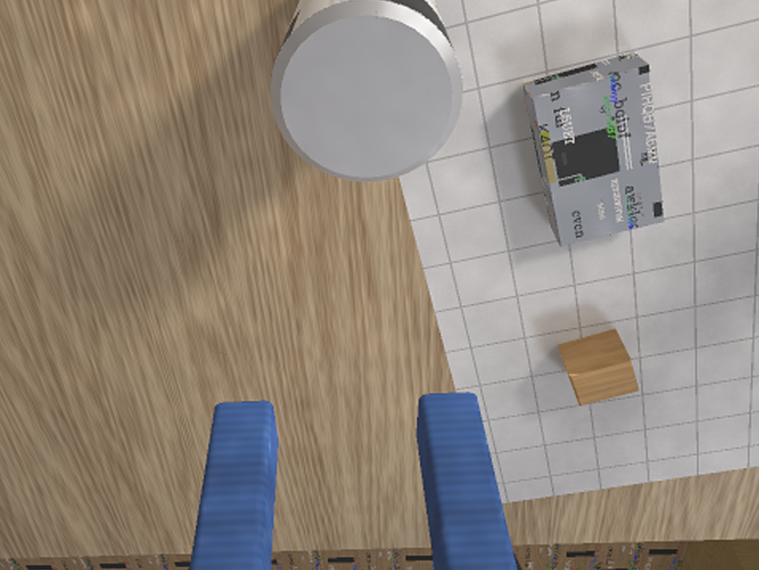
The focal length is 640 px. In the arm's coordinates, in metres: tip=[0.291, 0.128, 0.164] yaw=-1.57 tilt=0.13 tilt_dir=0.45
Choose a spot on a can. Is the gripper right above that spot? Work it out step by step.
Can: pixel (366, 69)
Spot straight below the gripper: (357, 109)
Error right in the image: about 0.003 m
Error up in the image: about 0.014 m
Image right, in the arm's axes = (cos(yaw), sin(yaw)) = (cos(-1.57), sin(-1.57)) = (0.001, -1.000)
Image up, in the arm's axes = (-sin(yaw), cos(yaw)) = (1.000, 0.001)
Move = error right * image right + error up * image up = 0.003 * (0.001, -1.000) + 0.014 * (1.000, 0.001) = (0.014, -0.003) m
New position = tip + move = (0.291, 0.128) + (0.014, -0.003) = (0.305, 0.125) m
Length of the move = sqrt(0.014^2 + (-0.003)^2) = 0.014 m
Lined up (within 0.02 m)? 0.014 < 0.02, so yes
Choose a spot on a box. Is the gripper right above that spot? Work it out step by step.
Box: pixel (597, 148)
Spot straight below the gripper: (357, 109)
Error right in the image: about 0.122 m
Error up in the image: about -0.064 m
Image right, in the arm's axes = (cos(yaw), sin(yaw)) = (cos(-1.57), sin(-1.57)) = (0.001, -1.000)
Image up, in the arm's axes = (-sin(yaw), cos(yaw)) = (1.000, 0.001)
Move = error right * image right + error up * image up = 0.122 * (0.001, -1.000) + (-0.064) * (1.000, 0.001) = (-0.064, -0.122) m
New position = tip + move = (0.291, 0.128) + (-0.064, -0.122) = (0.227, 0.006) m
Length of the move = sqrt((-0.064)^2 + (-0.122)^2) = 0.138 m
Lined up (within 0.02 m)? 0.138 >= 0.02, so no
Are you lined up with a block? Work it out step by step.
Block: pixel (599, 366)
Spot straight below the gripper: (357, 109)
Error right in the image: about 0.145 m
Error up in the image: about -0.211 m
Image right, in the arm's axes = (cos(yaw), sin(yaw)) = (cos(-1.57), sin(-1.57)) = (0.001, -1.000)
Image up, in the arm's axes = (-sin(yaw), cos(yaw)) = (1.000, 0.001)
Move = error right * image right + error up * image up = 0.145 * (0.001, -1.000) + (-0.211) * (1.000, 0.001) = (-0.211, -0.145) m
New position = tip + move = (0.291, 0.128) + (-0.211, -0.145) = (0.080, -0.017) m
Length of the move = sqrt((-0.211)^2 + (-0.145)^2) = 0.256 m
Lined up (within 0.02 m)? 0.256 >= 0.02, so no
